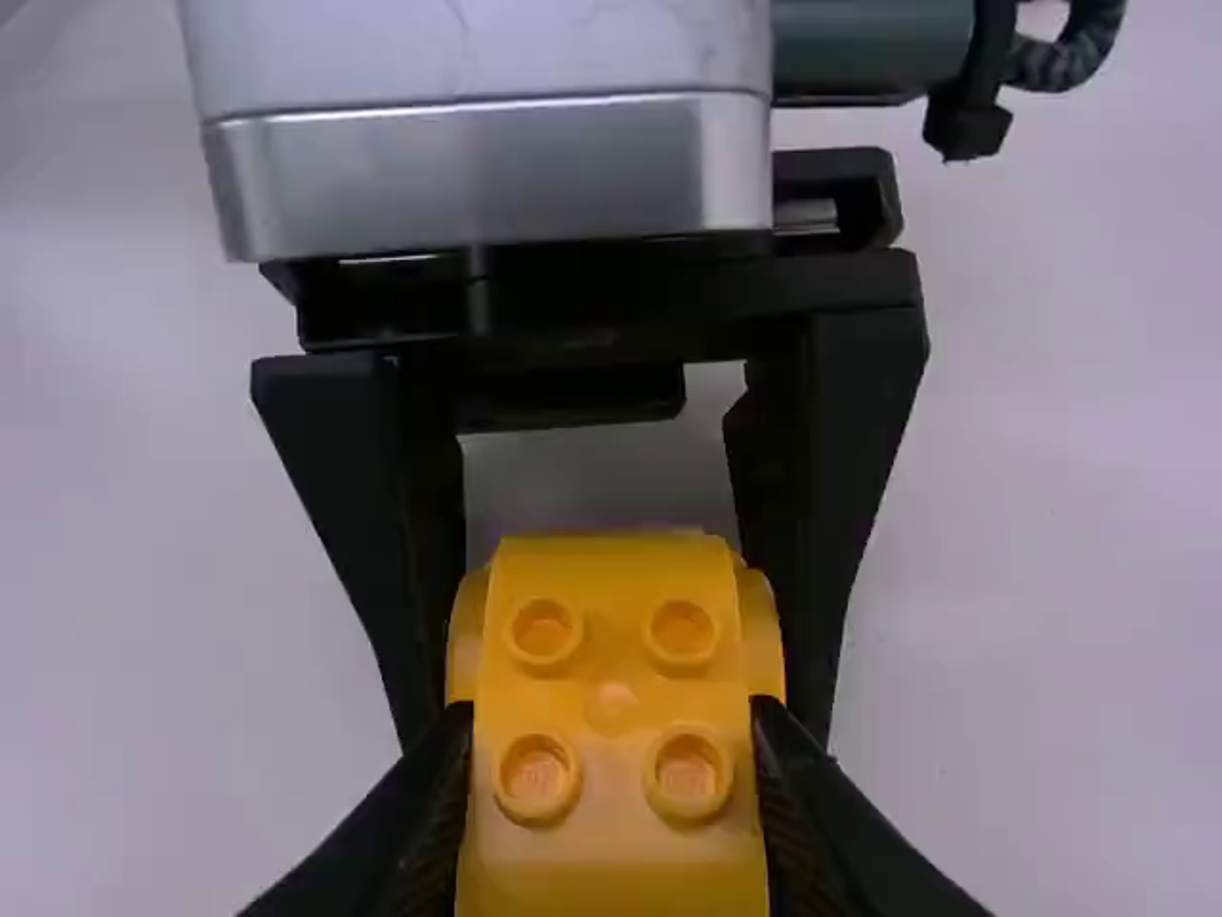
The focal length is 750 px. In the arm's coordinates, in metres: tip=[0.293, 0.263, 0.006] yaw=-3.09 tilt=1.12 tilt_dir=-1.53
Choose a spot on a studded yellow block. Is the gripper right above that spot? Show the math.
Studded yellow block: at (611, 709)
Where the gripper would land: (618, 741)
Offset right in the image ≈ -0.001 m
Offset up in the image ≈ 0.002 m
Image right, in the arm's axes = (cos(yaw), sin(yaw)) = (cos(-3.09), sin(-3.09)) = (-0.999, -0.052)
Image up, in the arm's axes = (-sin(yaw), cos(yaw)) = (0.052, -0.999)
Move = offset right · image right + offset up · image up = -0.001 · (-0.999, -0.052) + 0.002 · (0.052, -0.999) = (0.001, -0.002) m
New position = tip + move = (0.293, 0.263) + (0.001, -0.002) = (0.294, 0.261) m
Distance to move = √(0.001² + (-0.002)²) = 0.002 m
Lined up (within 0.02 m)? 0.002 < 0.02, so yes
